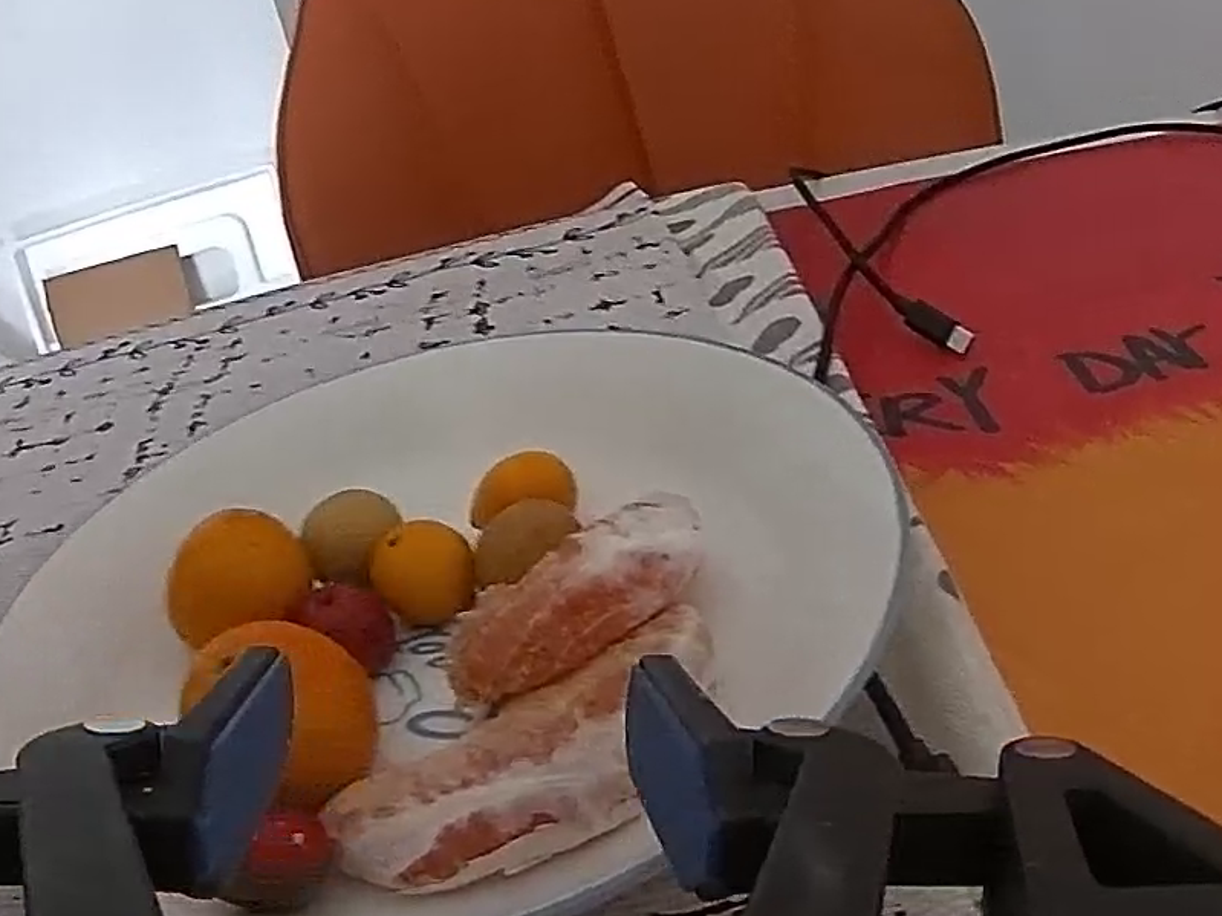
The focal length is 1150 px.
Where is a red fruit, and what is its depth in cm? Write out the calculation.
Location: (373, 618)
Edges: (313, 589), (396, 650)
Span in pixels = √((396 − 313)² + (650 − 589)²) = 103 px
Actual span ≈ 2.3 cm
Depth = focal length × actual span ÷ span in pixels = 1150 × 2.3 ÷ 103 = 25.7 cm
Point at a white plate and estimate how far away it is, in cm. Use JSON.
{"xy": [789, 479], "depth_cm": 24.2}
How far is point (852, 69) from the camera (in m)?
0.693
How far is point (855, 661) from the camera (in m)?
0.172
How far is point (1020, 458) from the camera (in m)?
0.275
